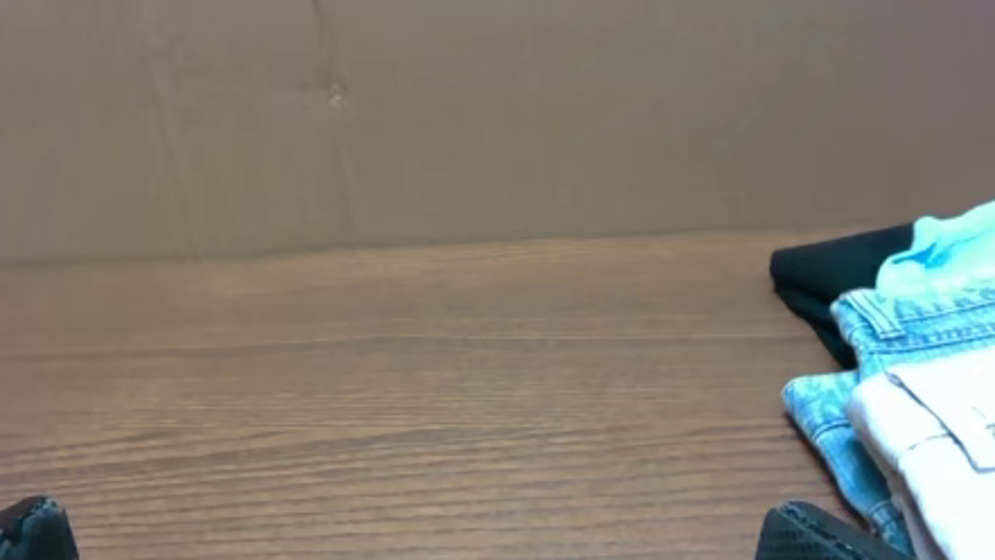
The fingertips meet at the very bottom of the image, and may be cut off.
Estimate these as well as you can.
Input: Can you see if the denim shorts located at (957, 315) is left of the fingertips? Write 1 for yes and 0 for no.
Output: 0
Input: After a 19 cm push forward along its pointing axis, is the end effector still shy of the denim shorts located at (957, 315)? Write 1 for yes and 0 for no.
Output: 1
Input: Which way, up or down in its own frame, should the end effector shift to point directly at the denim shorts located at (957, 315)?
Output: down
